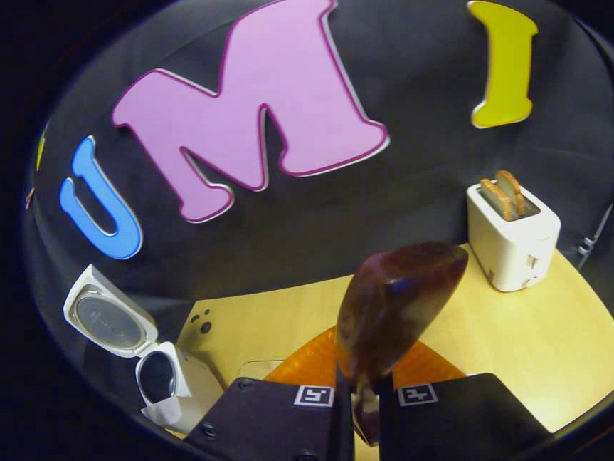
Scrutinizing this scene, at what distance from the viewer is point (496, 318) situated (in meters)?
0.280

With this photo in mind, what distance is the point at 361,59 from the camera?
0.199 meters

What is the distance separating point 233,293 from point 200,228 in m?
0.334

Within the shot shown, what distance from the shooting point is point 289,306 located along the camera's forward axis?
557mm

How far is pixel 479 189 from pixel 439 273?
1.427ft

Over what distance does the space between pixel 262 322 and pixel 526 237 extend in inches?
23.88

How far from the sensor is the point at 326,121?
25.9 centimetres

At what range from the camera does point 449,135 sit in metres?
0.278

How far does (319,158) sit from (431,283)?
0.276 meters

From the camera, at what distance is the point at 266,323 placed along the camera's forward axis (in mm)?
541

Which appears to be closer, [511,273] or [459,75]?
[459,75]

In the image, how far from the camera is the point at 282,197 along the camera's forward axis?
0.355 metres

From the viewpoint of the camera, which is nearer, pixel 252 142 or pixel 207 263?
pixel 252 142

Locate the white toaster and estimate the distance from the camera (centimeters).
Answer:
(514, 246), 24.1 centimeters

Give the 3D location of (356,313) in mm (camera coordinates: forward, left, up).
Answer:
(66, -14, -29)

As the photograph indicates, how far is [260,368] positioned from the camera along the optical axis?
326mm

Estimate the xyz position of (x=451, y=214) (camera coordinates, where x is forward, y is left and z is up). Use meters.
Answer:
(0.406, -0.293, 0.037)

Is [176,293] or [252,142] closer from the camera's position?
[252,142]

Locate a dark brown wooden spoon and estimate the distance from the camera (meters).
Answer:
[393, 313], 0.056 meters
